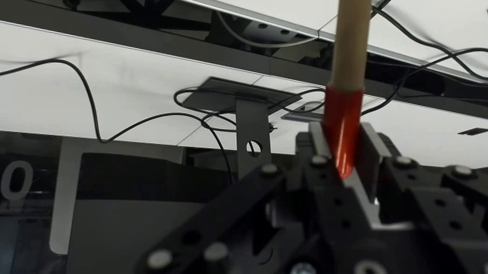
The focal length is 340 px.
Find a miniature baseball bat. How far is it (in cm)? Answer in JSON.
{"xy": [356, 17], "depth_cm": 14.9}
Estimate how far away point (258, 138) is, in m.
0.739
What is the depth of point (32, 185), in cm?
433.7
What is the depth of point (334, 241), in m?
0.084
